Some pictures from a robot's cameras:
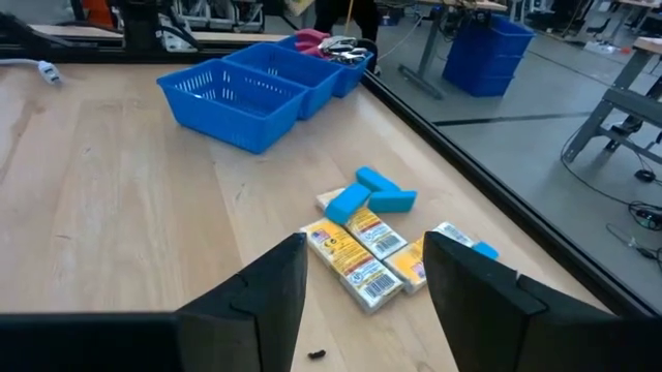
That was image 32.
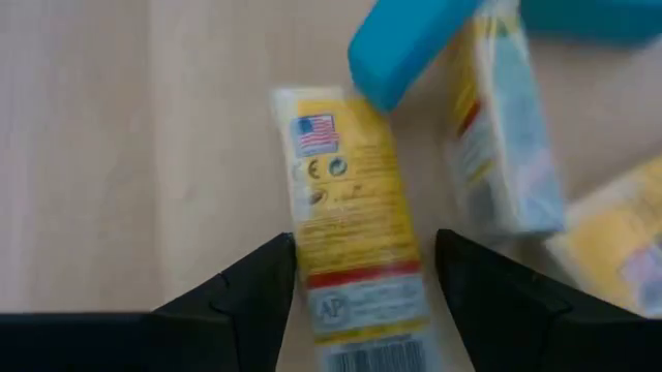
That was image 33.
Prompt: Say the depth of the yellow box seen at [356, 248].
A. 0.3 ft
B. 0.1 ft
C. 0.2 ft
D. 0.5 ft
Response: A.

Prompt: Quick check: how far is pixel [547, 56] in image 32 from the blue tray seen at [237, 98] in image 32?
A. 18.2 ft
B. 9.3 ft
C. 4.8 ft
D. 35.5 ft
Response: A.

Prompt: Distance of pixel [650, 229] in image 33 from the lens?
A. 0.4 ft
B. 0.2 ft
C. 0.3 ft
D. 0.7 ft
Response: C.

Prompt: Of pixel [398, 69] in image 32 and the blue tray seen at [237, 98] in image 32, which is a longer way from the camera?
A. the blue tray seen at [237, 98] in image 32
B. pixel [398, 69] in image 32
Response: B.

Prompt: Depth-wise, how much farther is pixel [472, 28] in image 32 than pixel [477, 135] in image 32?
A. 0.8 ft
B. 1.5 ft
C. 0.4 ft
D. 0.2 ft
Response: B.

